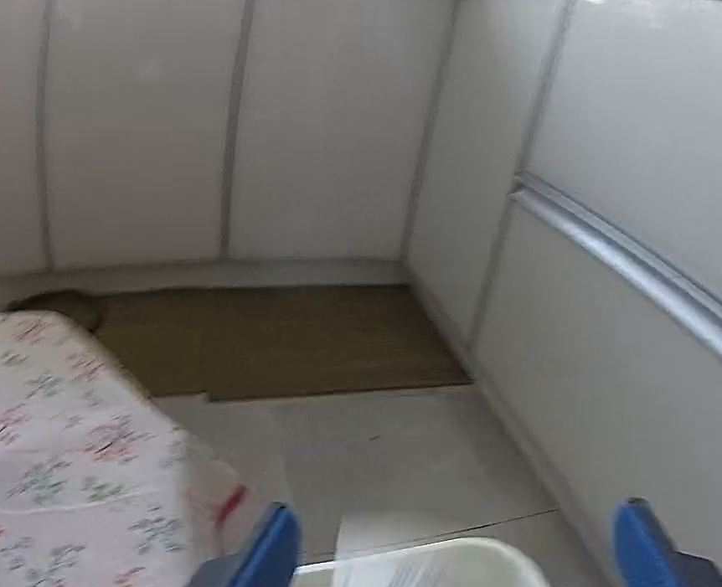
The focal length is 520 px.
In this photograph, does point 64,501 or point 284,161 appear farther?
point 284,161

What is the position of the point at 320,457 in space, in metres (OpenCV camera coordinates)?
(-0.064, 0.236, 0.728)

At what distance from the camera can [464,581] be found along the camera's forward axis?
0.309m

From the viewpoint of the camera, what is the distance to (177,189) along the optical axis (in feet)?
3.231

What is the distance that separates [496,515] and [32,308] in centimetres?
101.9

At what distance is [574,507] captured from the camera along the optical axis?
60.5 cm

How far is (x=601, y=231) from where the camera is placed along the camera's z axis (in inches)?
21.44

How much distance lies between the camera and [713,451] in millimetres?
373

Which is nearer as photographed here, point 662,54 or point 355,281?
point 662,54

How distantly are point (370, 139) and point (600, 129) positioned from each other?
0.562 m

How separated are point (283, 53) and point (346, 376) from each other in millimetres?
620

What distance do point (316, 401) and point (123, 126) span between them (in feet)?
2.111

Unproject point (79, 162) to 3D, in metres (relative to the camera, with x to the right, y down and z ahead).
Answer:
(-0.565, -0.277, 0.897)

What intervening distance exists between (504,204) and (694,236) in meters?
0.368

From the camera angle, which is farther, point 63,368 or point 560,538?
point 560,538

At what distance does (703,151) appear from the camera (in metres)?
0.400

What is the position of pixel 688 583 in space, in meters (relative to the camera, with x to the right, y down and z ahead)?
(0.053, 0.047, 0.063)

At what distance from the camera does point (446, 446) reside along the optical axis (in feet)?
2.540

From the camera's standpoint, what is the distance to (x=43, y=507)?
0.975ft

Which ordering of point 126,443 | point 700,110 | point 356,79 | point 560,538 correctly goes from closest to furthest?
point 126,443 < point 700,110 < point 560,538 < point 356,79

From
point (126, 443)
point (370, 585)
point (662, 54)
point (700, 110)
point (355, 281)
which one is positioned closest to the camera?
point (370, 585)

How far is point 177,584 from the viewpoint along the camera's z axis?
10.56 inches

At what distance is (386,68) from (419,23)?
0.376 ft
